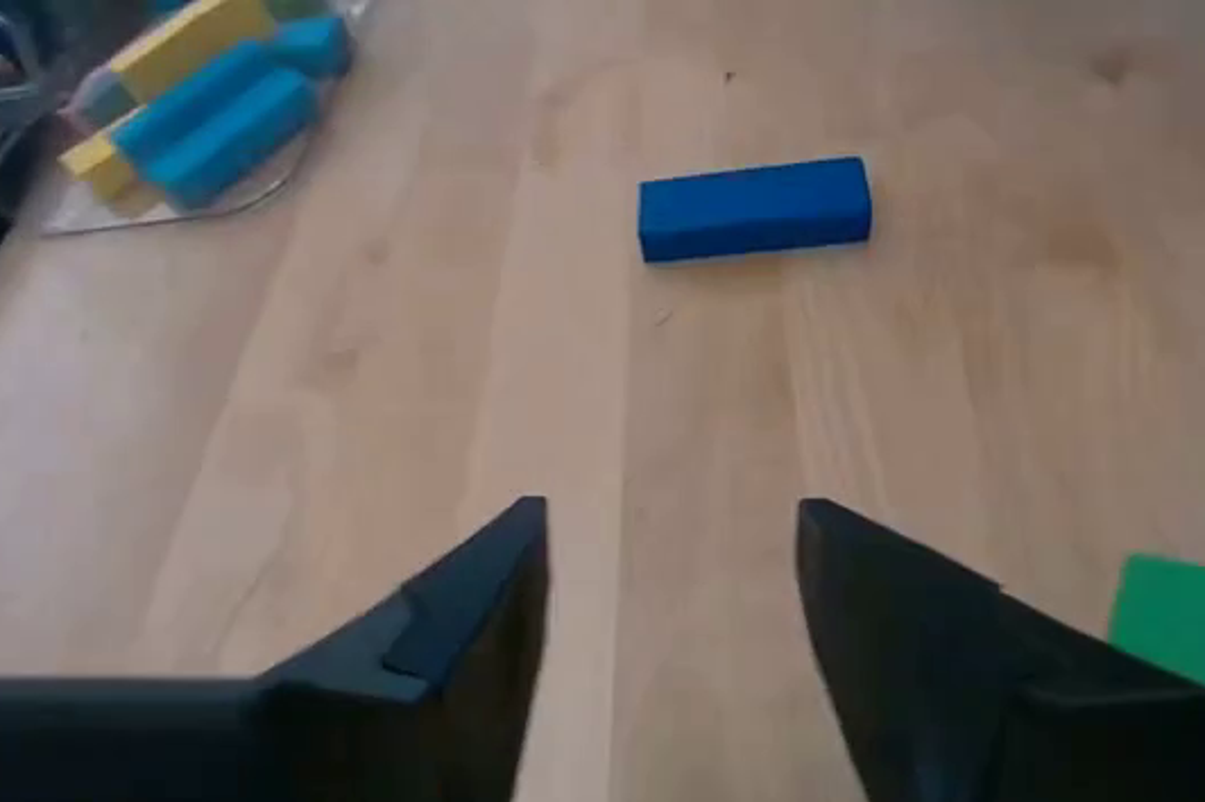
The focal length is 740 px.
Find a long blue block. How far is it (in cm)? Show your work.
Position in the image: (306, 46)
Opposite edges: (275, 56), (348, 42)
Size in the image = sqrt((348 - 275)^2 + (56 - 42)^2) = 74 px
Physical size ≈ 3.4 cm
Depth = focal length * physical size / size in the image = 740 * 3.4 / 74 = 34.0 cm
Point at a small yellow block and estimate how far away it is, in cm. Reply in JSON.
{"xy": [159, 75], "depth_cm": 31.9}
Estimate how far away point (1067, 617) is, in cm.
16.0
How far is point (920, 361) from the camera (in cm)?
20.2
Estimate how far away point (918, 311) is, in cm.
21.1
